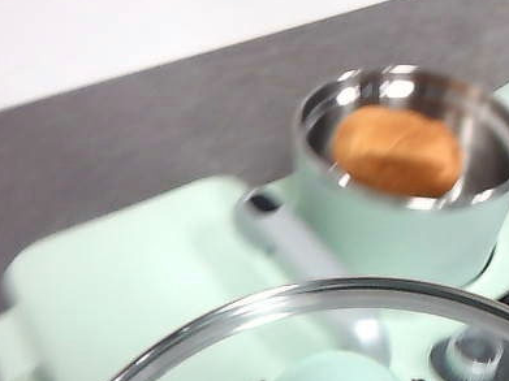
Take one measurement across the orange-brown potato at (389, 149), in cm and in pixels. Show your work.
Physical size ≈ 8.9 cm
Endpoints: (334, 138), (463, 164)
Size in the image = √((463 - 334)² + (164 - 138)²) = 132 px
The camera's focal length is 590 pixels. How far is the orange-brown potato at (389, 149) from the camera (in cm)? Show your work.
Distance from the camera = focal length × physical size / size in the image = 590 × 8.9 / 132 = 39.8 cm
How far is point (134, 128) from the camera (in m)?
0.621
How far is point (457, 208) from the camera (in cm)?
34.7
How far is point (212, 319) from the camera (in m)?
0.182
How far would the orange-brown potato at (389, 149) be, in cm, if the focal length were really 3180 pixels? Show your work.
Distance from the camera = focal length × physical size / size in the image = 3180 × 8.9 / 132 = 214.4 cm
